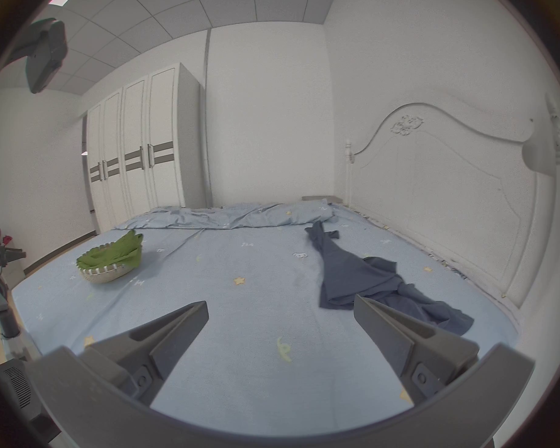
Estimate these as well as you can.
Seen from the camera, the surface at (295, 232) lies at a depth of 776 millimetres.
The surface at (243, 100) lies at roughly 1534 millimetres from the camera.
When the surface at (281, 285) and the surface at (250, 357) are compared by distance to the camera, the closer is the surface at (250, 357).
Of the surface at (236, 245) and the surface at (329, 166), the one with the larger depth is the surface at (329, 166).
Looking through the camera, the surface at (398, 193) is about 706 millimetres away.
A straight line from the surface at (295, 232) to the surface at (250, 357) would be 601 millimetres long.
